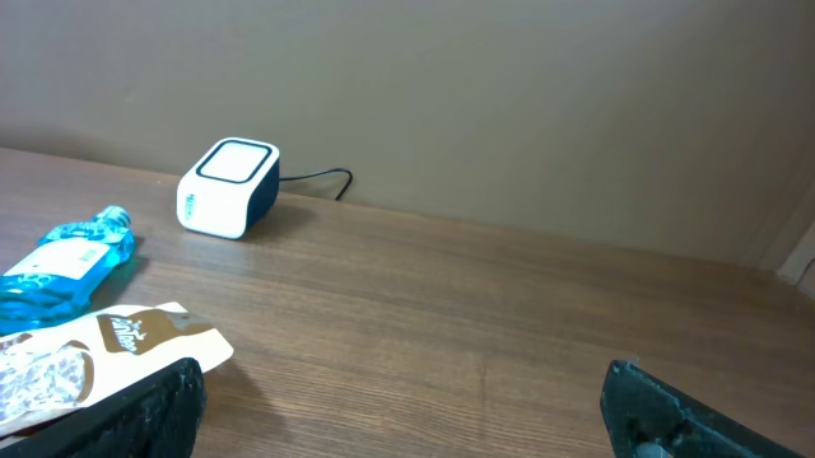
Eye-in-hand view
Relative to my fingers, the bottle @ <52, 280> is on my left.
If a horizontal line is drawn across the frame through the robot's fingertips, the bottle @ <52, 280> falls above it.
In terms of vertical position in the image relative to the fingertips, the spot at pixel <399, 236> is further up.
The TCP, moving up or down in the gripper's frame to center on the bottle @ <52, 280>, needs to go 0.105 m down.
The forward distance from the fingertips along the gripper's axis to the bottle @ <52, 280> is 0.208 m.
